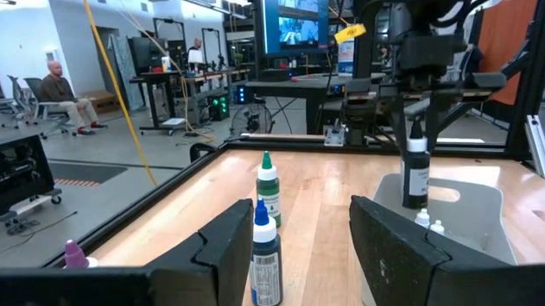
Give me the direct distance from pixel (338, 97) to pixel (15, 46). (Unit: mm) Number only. 5658
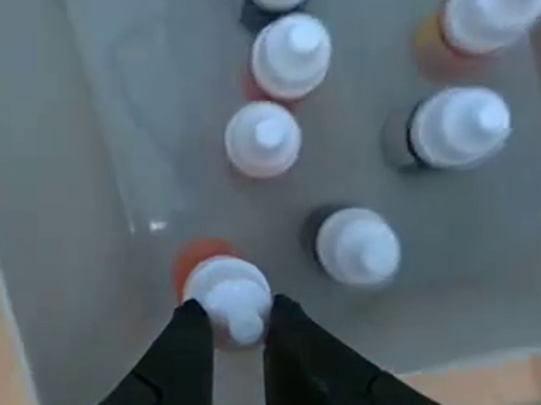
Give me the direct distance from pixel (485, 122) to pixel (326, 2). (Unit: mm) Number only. 56
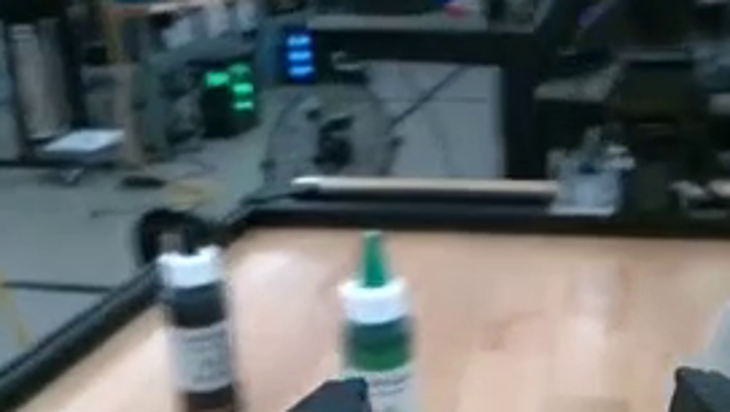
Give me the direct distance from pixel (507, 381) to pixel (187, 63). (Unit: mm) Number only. 4465
